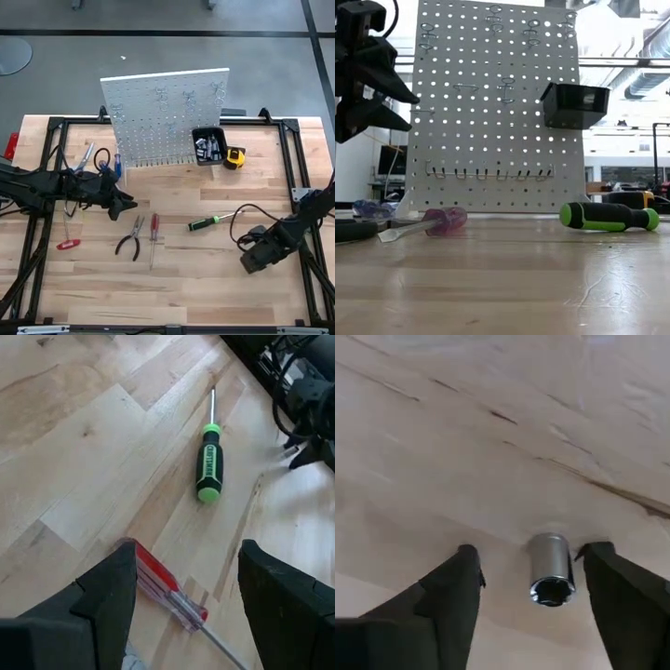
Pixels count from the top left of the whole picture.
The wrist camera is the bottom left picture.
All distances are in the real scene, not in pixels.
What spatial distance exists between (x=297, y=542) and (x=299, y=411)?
0.183m

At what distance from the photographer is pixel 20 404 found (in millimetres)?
244

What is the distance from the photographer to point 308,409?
0.417 m

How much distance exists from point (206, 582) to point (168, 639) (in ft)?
0.233

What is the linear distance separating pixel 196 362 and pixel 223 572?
12.73 inches

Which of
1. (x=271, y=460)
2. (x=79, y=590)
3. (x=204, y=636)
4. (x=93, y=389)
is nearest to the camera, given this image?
(x=79, y=590)

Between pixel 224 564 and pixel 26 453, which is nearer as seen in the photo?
pixel 26 453

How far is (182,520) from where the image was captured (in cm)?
30.4

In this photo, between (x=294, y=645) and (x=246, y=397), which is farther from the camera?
(x=246, y=397)

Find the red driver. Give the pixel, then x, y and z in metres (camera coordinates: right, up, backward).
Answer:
(169, 591), at (0.002, -0.070, -0.237)

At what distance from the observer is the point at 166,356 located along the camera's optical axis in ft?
1.352

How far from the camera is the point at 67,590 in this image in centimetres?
6.9

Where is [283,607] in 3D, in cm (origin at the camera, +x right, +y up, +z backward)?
(2.8, -2.5, -7.3)

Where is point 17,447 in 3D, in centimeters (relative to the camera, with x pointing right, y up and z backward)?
(-11.5, 4.2, -22.8)

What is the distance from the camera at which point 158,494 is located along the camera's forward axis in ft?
0.979

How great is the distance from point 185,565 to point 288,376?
526 millimetres

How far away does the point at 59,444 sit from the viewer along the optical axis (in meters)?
0.252

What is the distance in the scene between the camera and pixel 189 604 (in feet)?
0.806
